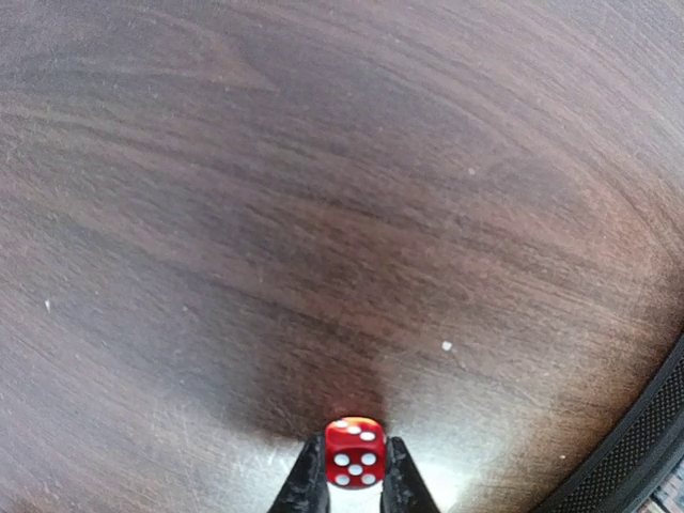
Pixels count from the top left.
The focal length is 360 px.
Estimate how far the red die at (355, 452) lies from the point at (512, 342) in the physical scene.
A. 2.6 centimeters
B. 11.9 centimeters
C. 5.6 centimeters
C.
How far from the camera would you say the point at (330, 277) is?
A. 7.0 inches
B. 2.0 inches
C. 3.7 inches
C.
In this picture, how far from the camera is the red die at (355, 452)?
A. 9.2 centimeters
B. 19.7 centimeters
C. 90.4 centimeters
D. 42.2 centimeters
A.
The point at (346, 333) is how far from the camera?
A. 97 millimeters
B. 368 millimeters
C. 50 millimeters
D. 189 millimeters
A.
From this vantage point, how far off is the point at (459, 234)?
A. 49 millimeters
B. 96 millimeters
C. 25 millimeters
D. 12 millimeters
B.
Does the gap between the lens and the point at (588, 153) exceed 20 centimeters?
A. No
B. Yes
A.
